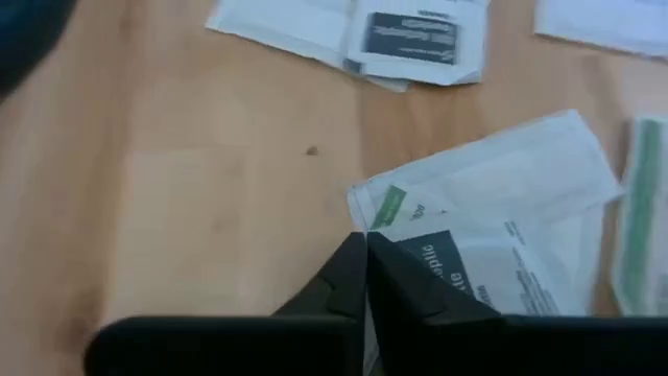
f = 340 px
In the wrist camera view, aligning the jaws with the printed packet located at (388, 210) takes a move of 0.008m right and 0.010m up.
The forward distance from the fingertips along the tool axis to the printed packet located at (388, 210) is 0.009m.
